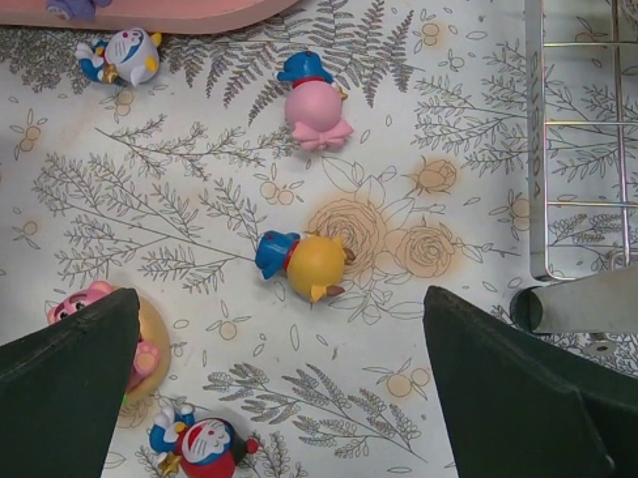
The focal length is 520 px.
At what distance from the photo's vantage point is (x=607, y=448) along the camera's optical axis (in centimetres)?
6.7

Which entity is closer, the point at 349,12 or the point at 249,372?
the point at 249,372

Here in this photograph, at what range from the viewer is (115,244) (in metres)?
0.277

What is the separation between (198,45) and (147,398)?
200 mm

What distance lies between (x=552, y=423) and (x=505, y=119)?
0.718ft

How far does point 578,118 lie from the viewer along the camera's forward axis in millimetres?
267

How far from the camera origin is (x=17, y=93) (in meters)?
0.301

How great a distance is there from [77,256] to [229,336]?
3.87 inches

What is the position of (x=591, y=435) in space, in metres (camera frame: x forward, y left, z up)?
(0.070, -0.036, -0.026)

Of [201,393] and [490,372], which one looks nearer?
[490,372]

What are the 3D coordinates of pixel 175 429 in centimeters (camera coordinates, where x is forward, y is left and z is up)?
(23.8, 6.8, -9.0)

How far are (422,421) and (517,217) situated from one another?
0.359ft

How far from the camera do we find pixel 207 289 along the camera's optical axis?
0.878 ft

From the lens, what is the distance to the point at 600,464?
68 mm

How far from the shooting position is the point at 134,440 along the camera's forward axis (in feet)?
0.841

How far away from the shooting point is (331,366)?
10.03 inches

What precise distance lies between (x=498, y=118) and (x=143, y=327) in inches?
8.22

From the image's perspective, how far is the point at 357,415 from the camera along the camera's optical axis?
0.249 m

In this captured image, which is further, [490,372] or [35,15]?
[35,15]

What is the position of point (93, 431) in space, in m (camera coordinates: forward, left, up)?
(0.111, 0.050, -0.043)

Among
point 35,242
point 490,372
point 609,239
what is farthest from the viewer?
point 35,242

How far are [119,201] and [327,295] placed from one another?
132 millimetres

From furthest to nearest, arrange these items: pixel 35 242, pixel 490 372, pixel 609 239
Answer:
pixel 35 242, pixel 609 239, pixel 490 372
